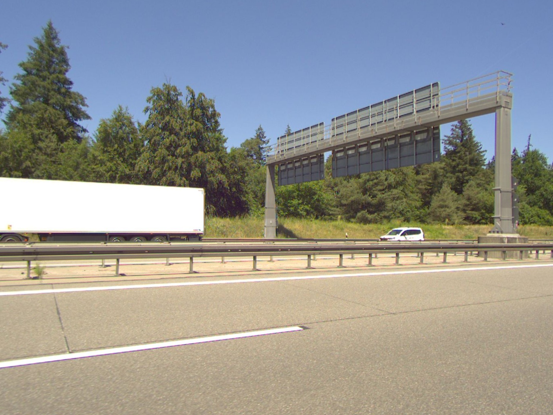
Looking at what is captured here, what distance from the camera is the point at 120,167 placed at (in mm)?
47804

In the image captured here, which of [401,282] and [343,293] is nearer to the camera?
[343,293]

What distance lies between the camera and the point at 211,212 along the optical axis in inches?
1050

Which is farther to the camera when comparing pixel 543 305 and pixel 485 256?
pixel 485 256

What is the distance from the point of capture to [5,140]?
139 ft

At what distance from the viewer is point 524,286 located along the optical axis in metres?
10.3

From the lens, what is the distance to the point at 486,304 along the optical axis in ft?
25.8

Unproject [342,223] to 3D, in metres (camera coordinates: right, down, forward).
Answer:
(7.29, 1.74, 45.99)

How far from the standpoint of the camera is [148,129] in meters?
47.6

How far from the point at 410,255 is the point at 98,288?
14.0 metres

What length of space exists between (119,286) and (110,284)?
7.3 inches

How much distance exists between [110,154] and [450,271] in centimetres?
4573

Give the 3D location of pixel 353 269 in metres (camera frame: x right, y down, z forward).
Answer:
(2.28, 1.78, 12.35)

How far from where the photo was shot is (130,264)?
11776 mm

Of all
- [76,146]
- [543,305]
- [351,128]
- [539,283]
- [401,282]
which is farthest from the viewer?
[76,146]

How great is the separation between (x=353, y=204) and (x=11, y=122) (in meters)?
47.3

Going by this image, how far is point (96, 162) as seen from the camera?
48227 millimetres

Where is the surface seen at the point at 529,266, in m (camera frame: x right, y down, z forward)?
(8.81, 1.99, 15.01)

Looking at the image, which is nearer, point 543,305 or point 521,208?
point 543,305

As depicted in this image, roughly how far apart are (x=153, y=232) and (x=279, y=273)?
16.3 m

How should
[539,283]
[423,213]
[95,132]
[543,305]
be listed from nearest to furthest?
[543,305] < [539,283] < [95,132] < [423,213]

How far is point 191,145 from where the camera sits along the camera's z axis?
49.6 metres

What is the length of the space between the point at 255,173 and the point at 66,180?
3247 cm
